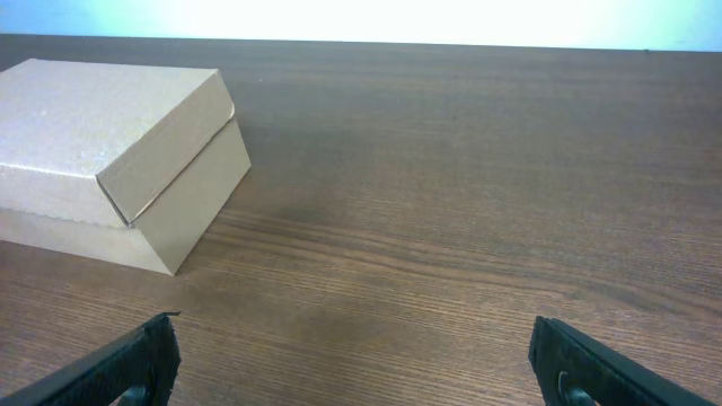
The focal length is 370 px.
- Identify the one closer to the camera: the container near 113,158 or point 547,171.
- the container near 113,158
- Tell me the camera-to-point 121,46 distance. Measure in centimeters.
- 62.8 cm
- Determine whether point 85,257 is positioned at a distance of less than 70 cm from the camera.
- yes
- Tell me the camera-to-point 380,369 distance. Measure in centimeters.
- 21.7 cm
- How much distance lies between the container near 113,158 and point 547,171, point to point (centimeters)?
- 33.8 cm
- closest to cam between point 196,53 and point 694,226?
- point 694,226
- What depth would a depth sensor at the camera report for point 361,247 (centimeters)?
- 28.3 cm
